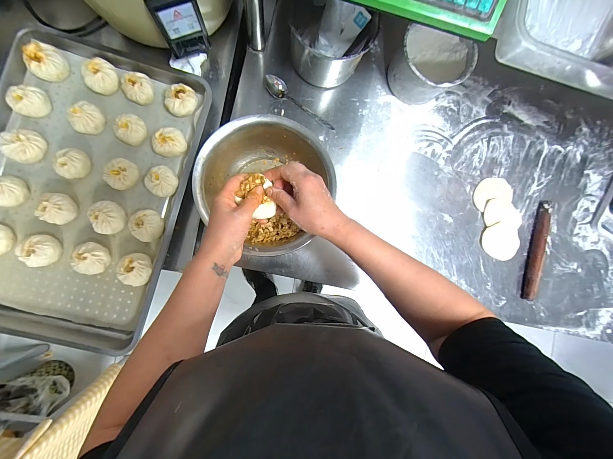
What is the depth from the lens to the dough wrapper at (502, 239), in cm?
66.2
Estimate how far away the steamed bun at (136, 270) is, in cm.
53.8
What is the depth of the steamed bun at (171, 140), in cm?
55.6
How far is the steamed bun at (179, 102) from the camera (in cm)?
55.8
